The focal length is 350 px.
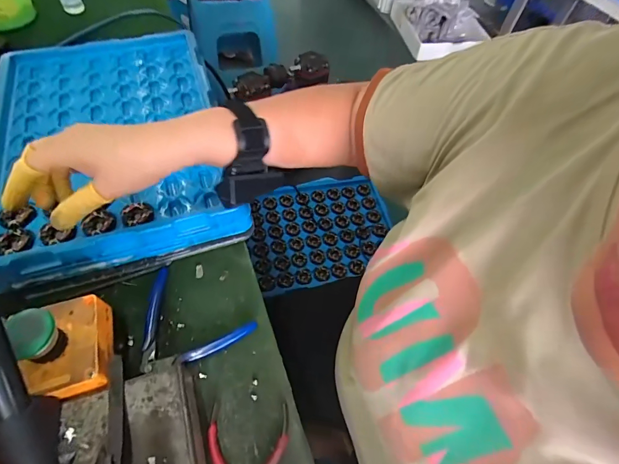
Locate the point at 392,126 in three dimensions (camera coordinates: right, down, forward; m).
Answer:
(0.075, -0.095, 0.313)

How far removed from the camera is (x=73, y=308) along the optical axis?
0.310 metres

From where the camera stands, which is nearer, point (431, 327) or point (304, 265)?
point (431, 327)

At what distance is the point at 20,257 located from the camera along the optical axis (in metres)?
0.342

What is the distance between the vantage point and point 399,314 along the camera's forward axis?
10.26 inches

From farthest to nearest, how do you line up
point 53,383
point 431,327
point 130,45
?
point 130,45 > point 53,383 > point 431,327

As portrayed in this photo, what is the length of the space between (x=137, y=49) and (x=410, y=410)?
61.1 centimetres

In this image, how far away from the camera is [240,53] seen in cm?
185.7

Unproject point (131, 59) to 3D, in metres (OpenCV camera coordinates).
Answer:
(-0.273, -0.264, 0.540)

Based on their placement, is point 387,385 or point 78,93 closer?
point 387,385

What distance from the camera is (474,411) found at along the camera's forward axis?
0.729 ft

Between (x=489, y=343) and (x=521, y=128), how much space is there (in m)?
0.130

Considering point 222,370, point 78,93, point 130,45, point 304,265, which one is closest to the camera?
point 222,370

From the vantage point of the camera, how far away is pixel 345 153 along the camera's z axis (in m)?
0.404

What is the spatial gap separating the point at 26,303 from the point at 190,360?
19.2 centimetres

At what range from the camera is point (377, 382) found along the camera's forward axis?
0.273m

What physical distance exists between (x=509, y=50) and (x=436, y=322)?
0.190 m

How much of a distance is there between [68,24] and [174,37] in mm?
329

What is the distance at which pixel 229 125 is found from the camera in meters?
0.319

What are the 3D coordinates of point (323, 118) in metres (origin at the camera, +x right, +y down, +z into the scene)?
(0.014, -0.118, 0.363)

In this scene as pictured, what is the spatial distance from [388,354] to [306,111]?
0.801 feet

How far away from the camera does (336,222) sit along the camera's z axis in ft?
2.573

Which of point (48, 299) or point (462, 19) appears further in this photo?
point (462, 19)
